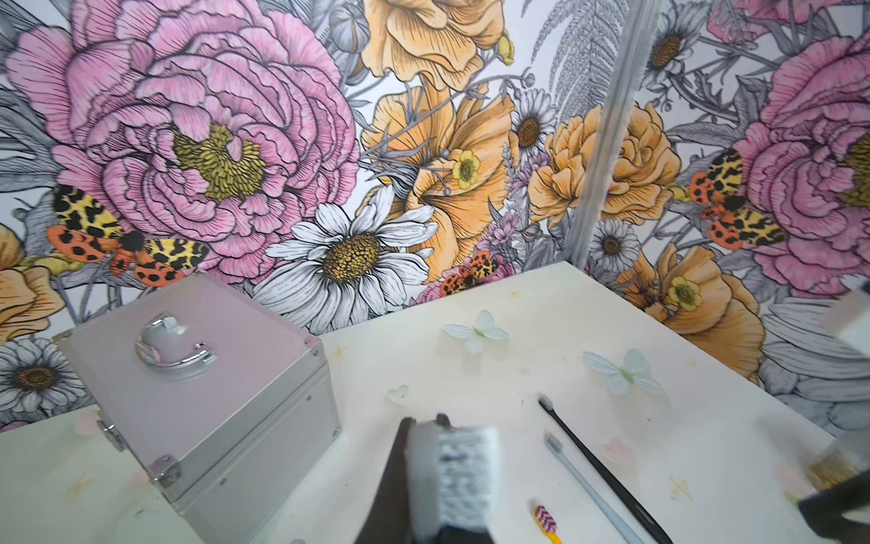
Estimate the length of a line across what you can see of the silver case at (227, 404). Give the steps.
Physical size ~ 28.5 cm
Opposite edges: (132, 303), (299, 480)
Apparent size = sqrt((299 - 132)**2 + (480 - 303)**2) = 243 px
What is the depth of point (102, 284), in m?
0.398
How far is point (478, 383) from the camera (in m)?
0.481
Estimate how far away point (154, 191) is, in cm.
38.0
